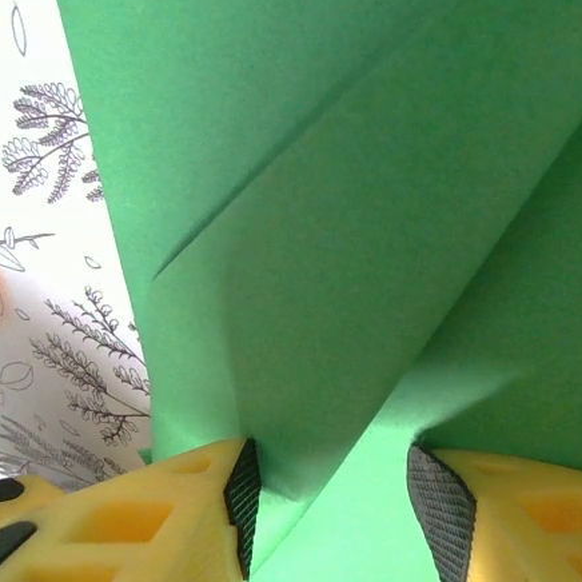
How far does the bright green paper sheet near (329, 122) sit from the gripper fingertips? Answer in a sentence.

Distance from the claw tips to the bright green paper sheet near (329, 122) is estimated at 6.0 centimetres.

